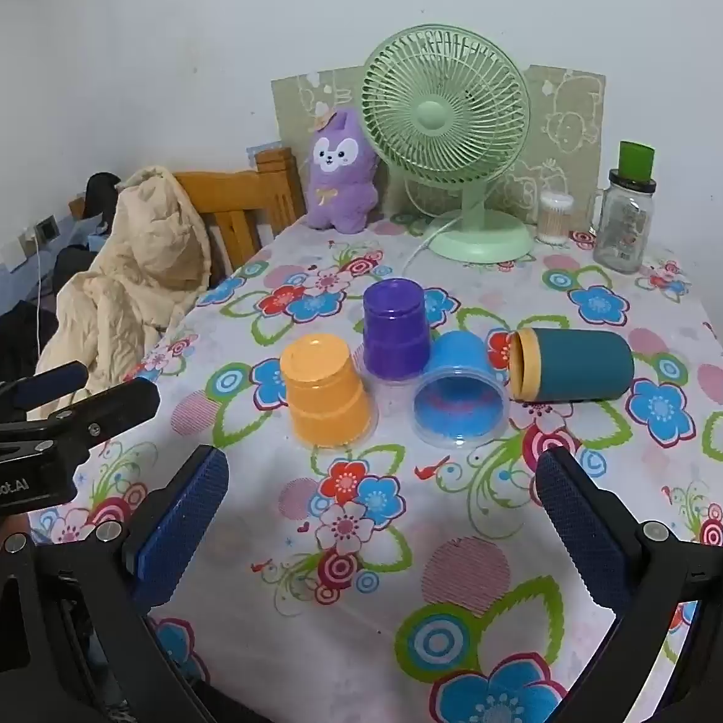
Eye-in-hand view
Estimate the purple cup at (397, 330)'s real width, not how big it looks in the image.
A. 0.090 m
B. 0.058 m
B
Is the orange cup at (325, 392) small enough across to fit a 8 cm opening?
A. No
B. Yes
B
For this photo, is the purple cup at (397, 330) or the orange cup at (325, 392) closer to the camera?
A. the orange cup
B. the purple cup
A
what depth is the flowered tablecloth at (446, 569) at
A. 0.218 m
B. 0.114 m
A
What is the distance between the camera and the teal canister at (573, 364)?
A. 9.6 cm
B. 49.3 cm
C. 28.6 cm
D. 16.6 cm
C
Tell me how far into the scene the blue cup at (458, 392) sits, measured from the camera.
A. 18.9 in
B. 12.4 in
B
